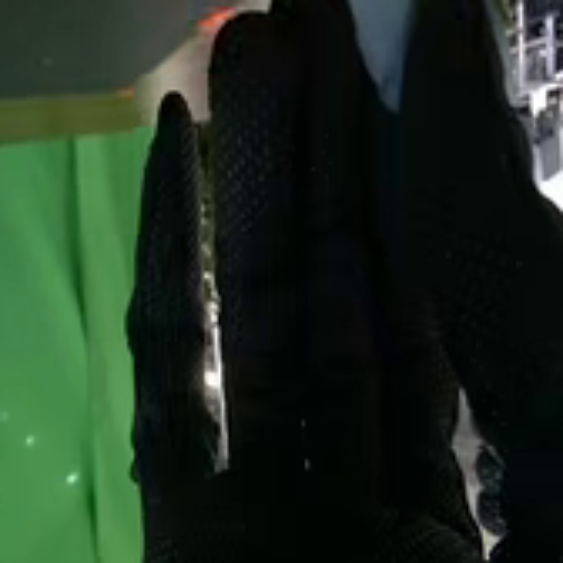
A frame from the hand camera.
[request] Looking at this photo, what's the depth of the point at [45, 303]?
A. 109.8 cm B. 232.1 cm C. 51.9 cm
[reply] A
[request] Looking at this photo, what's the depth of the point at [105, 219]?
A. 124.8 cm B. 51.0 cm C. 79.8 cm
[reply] A
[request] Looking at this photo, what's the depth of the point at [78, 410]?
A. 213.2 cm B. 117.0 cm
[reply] B
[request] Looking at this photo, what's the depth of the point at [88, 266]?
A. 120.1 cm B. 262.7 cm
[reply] A
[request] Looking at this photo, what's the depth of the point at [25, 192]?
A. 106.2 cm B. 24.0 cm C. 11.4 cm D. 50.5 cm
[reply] A
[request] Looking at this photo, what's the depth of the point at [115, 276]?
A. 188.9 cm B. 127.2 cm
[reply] B
